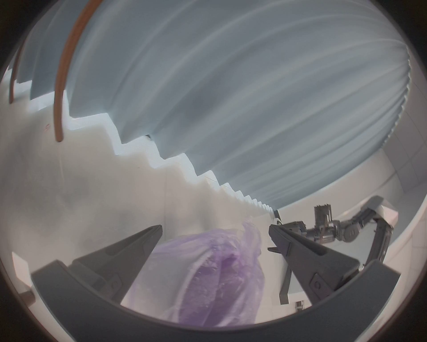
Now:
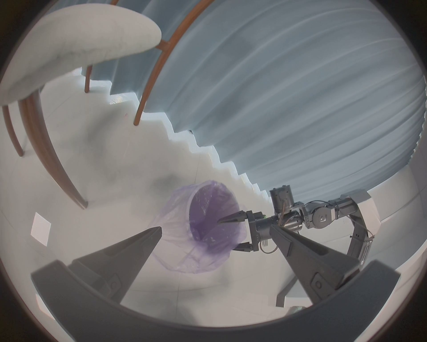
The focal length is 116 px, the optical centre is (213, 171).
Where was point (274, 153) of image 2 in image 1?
[264, 155]
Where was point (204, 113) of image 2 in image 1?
[166, 106]
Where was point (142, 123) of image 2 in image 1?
[73, 135]
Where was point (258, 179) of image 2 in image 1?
[243, 185]
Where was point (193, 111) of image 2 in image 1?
[146, 103]
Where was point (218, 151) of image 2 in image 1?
[192, 160]
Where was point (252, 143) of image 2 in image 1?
[241, 147]
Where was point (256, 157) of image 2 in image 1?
[241, 161]
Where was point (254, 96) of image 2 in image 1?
[249, 75]
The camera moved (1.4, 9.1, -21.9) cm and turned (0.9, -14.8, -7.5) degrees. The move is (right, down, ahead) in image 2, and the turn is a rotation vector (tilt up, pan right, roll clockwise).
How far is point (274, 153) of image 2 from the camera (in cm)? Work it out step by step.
Same point in image 1: (264, 155)
Lens distortion: too large to triangulate
Depth by eye ≈ 72.3 cm
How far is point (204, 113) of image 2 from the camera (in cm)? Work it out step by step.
Same point in image 1: (166, 106)
Lens distortion: too large to triangulate
Depth by eye ≈ 57.6 cm
